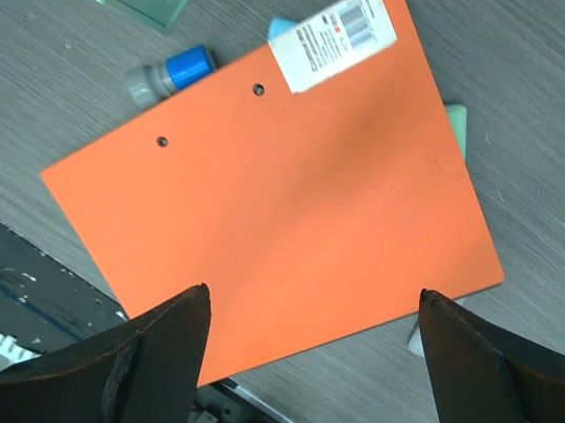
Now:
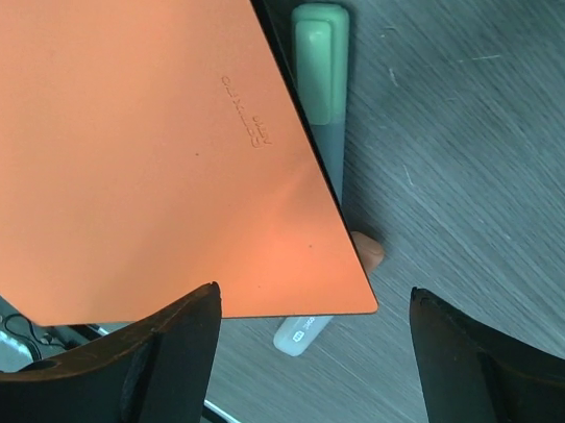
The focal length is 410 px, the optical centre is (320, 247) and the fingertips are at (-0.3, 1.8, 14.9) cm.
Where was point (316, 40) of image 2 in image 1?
[455, 120]
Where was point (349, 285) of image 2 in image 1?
[483, 261]
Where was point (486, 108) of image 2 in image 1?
[539, 149]
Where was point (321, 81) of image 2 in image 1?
[459, 141]
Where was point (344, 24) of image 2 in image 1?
[465, 113]
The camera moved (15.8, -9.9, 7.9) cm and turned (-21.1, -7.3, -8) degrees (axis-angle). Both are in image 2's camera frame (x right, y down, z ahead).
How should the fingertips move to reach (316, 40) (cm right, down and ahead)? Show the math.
Same point in image 1: (455, 120)
Lens distortion: small
With the camera's turn undone = (455, 120) rotated by (21.1, 7.3, 8) degrees = (587, -60)
Shift in x = 587 - 316 = 271 px
Pixels from centre = 587 - 320 = 267 px
Depth = (focal length × move right - pixels from centre × move ahead) / shift = (410 × 15.8 - 267 × 7.9) / 271 = (6478 - 2109.3) / 271 = 4368.7 / 271 = 16.1 cm
Right of the camera = (x - centre x) × depth / focal length = (316 - 320) × 16.1 / 410 = -0.2 cm
Down from the camera = (y - centre y) × depth / focal length = (40 - 247) × 16.1 / 410 = -8.1 cm
From the fingertips = (right, down, depth) - fingertips = (-0.2, -8.1, 16.1) - (-0.3, 1.8, 14.9) = (0.1, -9.9, 1.2) cm
Between the fingers? no
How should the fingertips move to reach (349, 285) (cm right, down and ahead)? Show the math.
Same point in image 1: (483, 261)
Lens distortion: small
With the camera's turn undone = (483, 261) rotated by (21.1, 7.3, 8) degrees = (565, 131)
Shift in x = 565 - 349 = 216 px
Pixels from centre = 565 - 320 = 245 px
Depth = (focal length × move right - pixels from centre × move ahead) / shift = (410 × 15.8 - 245 × 7.9) / 216 = (6478 - 1935.5) / 216 = 4542.5 / 216 = 21.0 cm
Right of the camera = (x - centre x) × depth / focal length = (349 - 320) × 21.0 / 410 = 1.5 cm
Down from the camera = (y - centre y) × depth / focal length = (285 - 247) × 21.0 / 410 = 1.9 cm
From the fingertips = (right, down, depth) - fingertips = (1.5, 1.9, 21.0) - (-0.3, 1.8, 14.9) = (1.8, 0.1, 6.1) cm
Between the fingers? no
